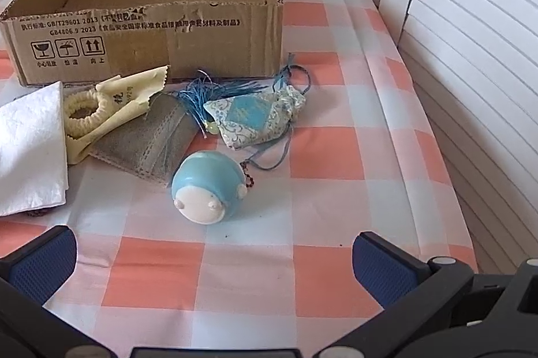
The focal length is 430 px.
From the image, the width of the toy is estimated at 45 mm.
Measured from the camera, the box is 340 mm away.
